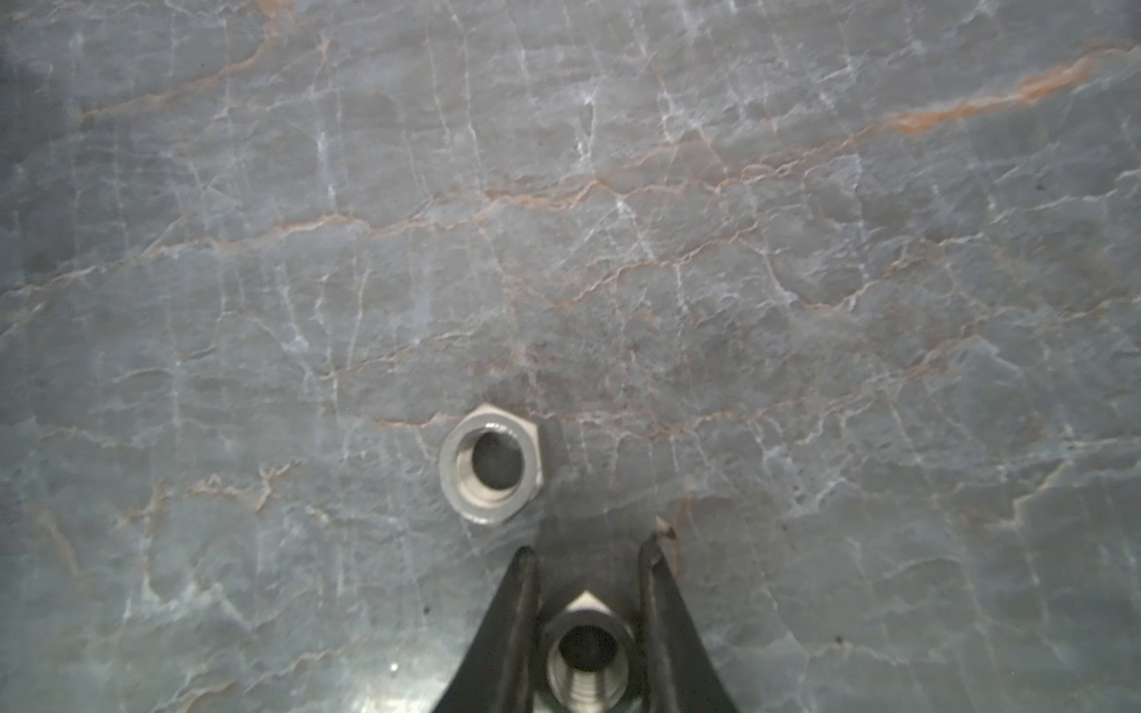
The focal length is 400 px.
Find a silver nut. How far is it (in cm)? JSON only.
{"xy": [489, 451], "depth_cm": 10.5}
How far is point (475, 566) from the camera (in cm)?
10.3
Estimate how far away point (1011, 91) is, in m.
0.109
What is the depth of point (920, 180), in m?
0.108
